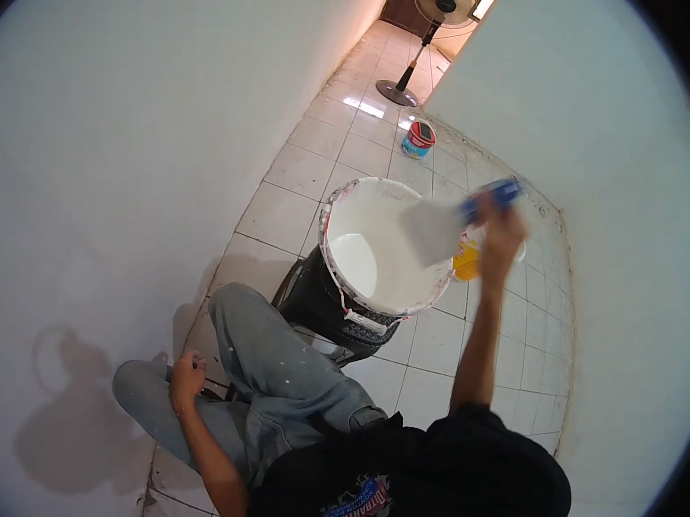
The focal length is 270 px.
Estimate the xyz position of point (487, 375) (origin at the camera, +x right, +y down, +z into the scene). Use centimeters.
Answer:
(21.0, 16.5, 31.5)

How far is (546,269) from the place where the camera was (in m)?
1.717

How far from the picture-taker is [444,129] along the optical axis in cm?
194.3

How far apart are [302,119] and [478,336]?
1561 mm

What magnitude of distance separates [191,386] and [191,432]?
8.8 centimetres

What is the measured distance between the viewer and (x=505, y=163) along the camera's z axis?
214.4 centimetres

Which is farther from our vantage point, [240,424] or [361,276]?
[361,276]

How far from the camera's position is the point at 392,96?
1963 mm

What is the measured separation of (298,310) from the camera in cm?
62.5

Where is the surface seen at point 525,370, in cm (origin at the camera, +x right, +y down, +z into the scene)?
(116.5, 68.3, 127.8)

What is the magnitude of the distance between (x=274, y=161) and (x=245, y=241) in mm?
489

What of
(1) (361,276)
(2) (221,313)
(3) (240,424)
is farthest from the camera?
(1) (361,276)

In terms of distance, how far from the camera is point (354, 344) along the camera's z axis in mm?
625

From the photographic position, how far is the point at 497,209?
26.6 centimetres

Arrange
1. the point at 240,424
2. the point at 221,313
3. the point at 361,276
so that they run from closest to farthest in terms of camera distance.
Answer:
the point at 240,424 < the point at 221,313 < the point at 361,276

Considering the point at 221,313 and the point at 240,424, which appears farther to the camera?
the point at 221,313

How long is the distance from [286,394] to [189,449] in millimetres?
217

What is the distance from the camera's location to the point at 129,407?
313 millimetres

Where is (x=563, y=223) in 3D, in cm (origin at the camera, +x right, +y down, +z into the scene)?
(222.5, -37.5, 198.6)

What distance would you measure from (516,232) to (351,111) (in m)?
1.689

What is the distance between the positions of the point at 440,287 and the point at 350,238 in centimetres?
26.4

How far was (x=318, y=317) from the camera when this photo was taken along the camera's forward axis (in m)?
0.588
